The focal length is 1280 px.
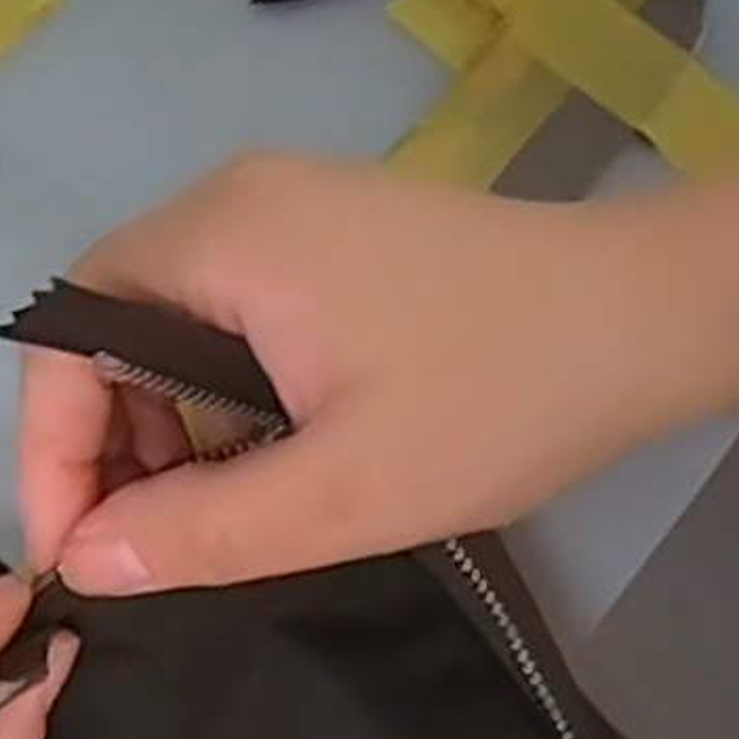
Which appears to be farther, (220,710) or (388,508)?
(220,710)

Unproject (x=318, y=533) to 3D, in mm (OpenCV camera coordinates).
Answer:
(-8, 25, 199)

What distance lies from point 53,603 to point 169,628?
0.085ft

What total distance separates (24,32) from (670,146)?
0.150 metres

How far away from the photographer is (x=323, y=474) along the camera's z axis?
198 millimetres

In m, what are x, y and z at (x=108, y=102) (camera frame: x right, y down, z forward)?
(-0.059, -0.060, 0.284)

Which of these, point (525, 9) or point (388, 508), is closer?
point (388, 508)

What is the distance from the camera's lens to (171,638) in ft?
0.753

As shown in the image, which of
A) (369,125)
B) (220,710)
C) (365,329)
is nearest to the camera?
(365,329)

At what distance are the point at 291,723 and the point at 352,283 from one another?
0.294 ft

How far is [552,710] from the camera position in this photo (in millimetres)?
248

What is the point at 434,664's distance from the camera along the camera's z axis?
0.815ft

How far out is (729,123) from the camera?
306 mm

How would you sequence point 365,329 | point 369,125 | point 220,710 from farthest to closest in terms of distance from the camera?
point 369,125
point 220,710
point 365,329

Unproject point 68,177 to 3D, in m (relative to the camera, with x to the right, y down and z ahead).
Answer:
(-0.067, -0.043, 0.279)

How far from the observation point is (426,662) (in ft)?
0.813

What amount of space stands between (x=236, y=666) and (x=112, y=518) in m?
0.045

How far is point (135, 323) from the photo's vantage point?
0.647ft

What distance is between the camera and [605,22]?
308 mm

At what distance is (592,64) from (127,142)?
0.109 meters

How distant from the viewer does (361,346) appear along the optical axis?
0.197 meters

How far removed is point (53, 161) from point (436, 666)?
0.446 feet

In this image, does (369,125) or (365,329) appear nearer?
(365,329)
